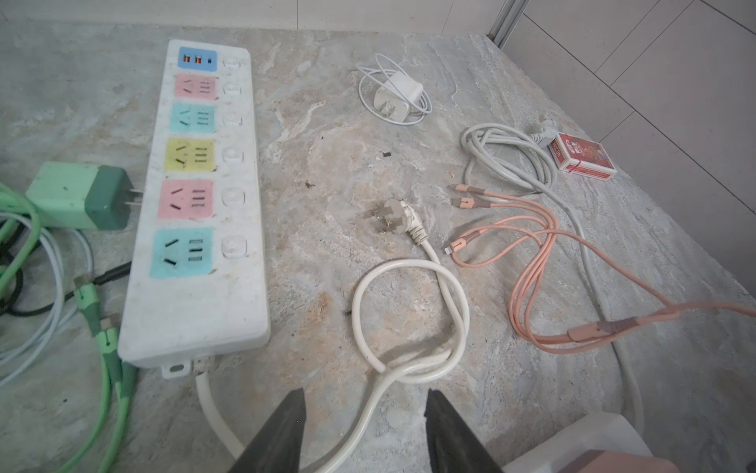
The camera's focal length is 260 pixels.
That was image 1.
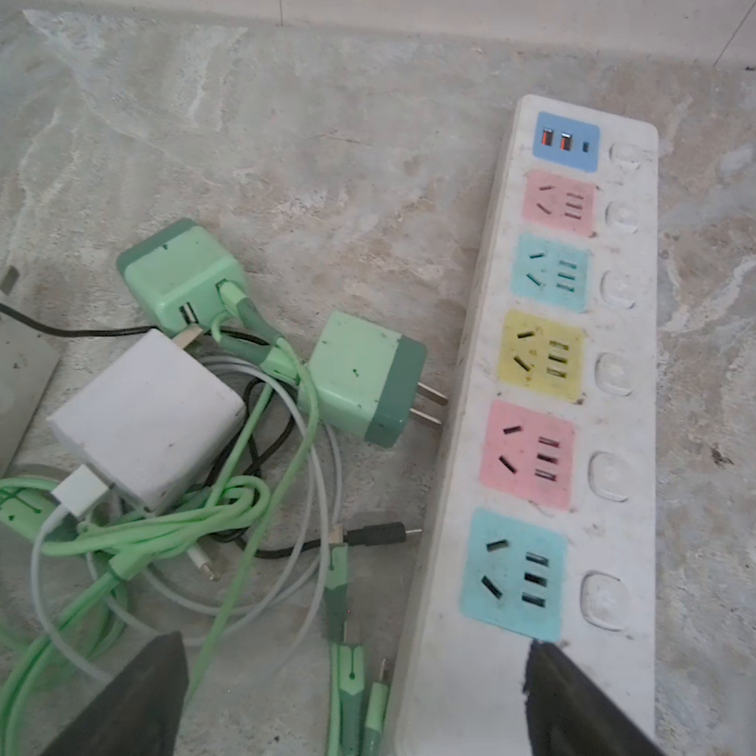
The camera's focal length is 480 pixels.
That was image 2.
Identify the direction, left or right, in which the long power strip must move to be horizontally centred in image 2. left
